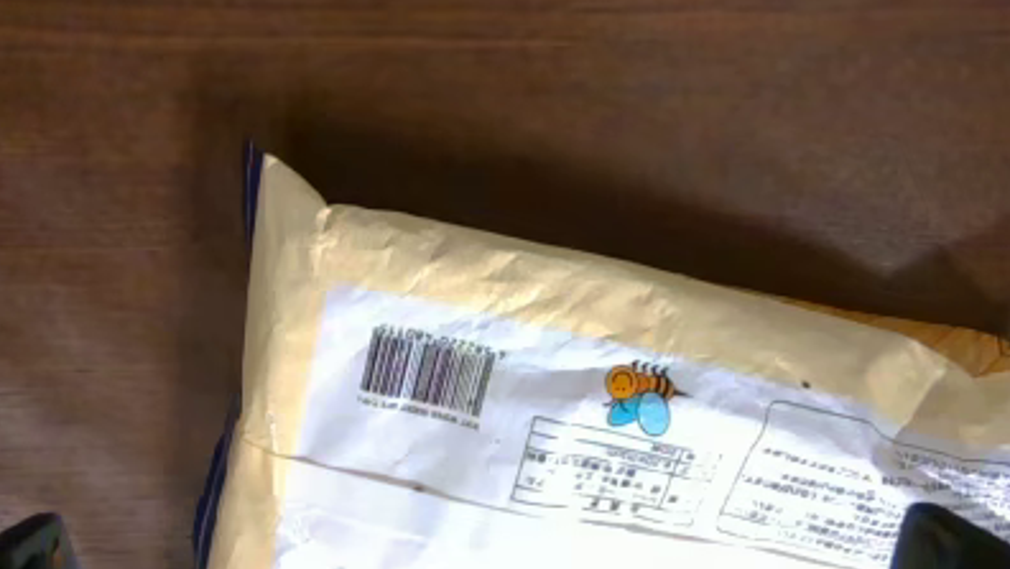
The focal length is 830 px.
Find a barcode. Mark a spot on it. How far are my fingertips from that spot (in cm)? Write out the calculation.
Where the fingertips would meet: pixel (485, 555), depth: about 9.5 cm
Barcode: pixel (424, 371), depth: about 16.7 cm
Ahead = object depth - fingertip depth = 16.7 - 9.5 = 7.2 cm
Right of the fingertips: about -1.3 cm
Down from the fingertips: about -1.2 cm
Distance = sqrt(ahead^2 + right^2 + down^2) = sqrt(7.2^2 + (-1.3)^2 + (-1.2)^2) = 7.4 cm
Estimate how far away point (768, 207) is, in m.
0.194
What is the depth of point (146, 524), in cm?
21.5
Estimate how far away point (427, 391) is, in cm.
16.8
